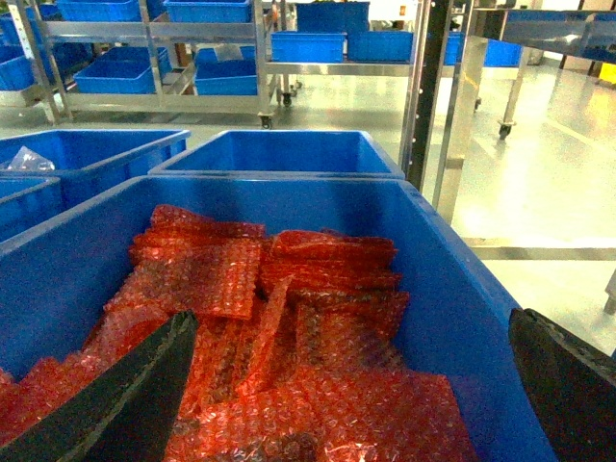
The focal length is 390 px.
Say the depth of the steel post seen at (427,87). Answer in a sentence. The camera sees the steel post seen at (427,87) at a depth of 27.9 inches.
How far is point (423,203) from me, looking through this camera? Answer in a sentence. In camera coordinates, point (423,203) has a depth of 16.0 inches.
Which lies at a shorter distance from the camera: point (226,294) or point (423,58)? Answer in a sentence. Depth-wise, of point (226,294) and point (423,58), the nearer is point (226,294).
What's the distance between the steel post seen at (427,87) and point (423,203)? Answer in a sentence. Taking depth into account, the steel post seen at (427,87) and point (423,203) are 15.7 inches apart.
